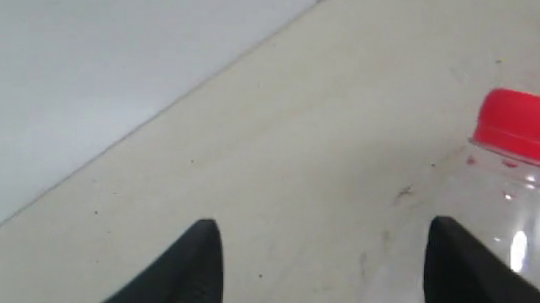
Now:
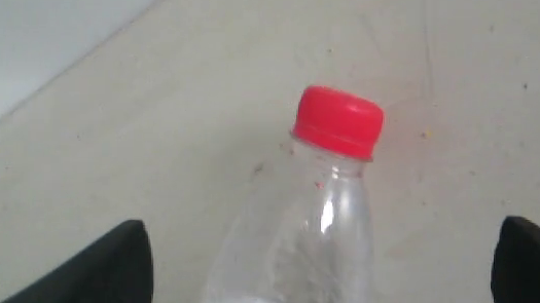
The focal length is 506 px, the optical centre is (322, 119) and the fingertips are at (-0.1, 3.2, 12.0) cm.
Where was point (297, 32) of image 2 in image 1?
[455, 45]
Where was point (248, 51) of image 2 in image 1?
[392, 69]
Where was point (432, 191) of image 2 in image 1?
out of view
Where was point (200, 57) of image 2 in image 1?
[334, 77]
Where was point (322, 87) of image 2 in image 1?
[510, 90]
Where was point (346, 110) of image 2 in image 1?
out of view
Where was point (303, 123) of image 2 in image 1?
[490, 127]
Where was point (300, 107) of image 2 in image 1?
[484, 110]
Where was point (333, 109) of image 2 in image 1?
[532, 110]
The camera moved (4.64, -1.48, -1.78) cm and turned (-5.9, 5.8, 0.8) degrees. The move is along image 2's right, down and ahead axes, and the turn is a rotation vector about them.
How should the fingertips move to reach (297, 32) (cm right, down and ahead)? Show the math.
Match in image 1: (455, 45)
Lens distortion: small
With the camera's turn undone = (455, 45) rotated by (5.9, -5.8, -0.8) degrees = (402, -9)
Disparity in x = 402 - 297 = 105 px
Pixels from centre = 402 - 322 = 80 px
Depth = (focal length * move right - pixels from centre * move ahead) / disparity = (506 * 4.64 - 80 * (-1.78)) / 105 = (2347.84 - (-142.4)) / 105 = 2490.24 / 105 = 23.7 cm
Right of the camera = (x - centre x) * depth / focal length = (297 - 322) * 23.7 / 506 = -1.2 cm
Down from the camera = (y - centre y) * depth / focal length = (32 - 119) * 23.7 / 506 = -4.1 cm
From the fingertips = (right, down, depth) - fingertips = (-1.2, -4.1, 23.7) - (-0.1, 3.2, 12.0) = (-1.1, -7.3, 11.7) cm
Is that point where the fingertips would close? no
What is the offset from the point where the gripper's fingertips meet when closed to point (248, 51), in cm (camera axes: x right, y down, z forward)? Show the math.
Match in image 1: (392, 69)
Lens distortion: small
With the camera's turn undone = (392, 69) rotated by (5.9, -5.8, -0.8) degrees = (340, 16)
Disparity in x = 340 - 248 = 92 px
Pixels from centre = 340 - 322 = 18 px
Depth = (focal length * move right - pixels from centre * move ahead) / disparity = (506 * 4.64 - 18 * (-1.78)) / 92 = (2347.84 - (-32.04)) / 92 = 2379.88 / 92 = 25.9 cm
Right of the camera = (x - centre x) * depth / focal length = (248 - 322) * 25.9 / 506 = -3.8 cm
Down from the camera = (y - centre y) * depth / focal length = (51 - 119) * 25.9 / 506 = -3.5 cm
From the fingertips = (right, down, depth) - fingertips = (-3.8, -3.5, 25.9) - (-0.1, 3.2, 12.0) = (-3.7, -6.7, 13.9) cm
Is that point where the fingertips would close? no
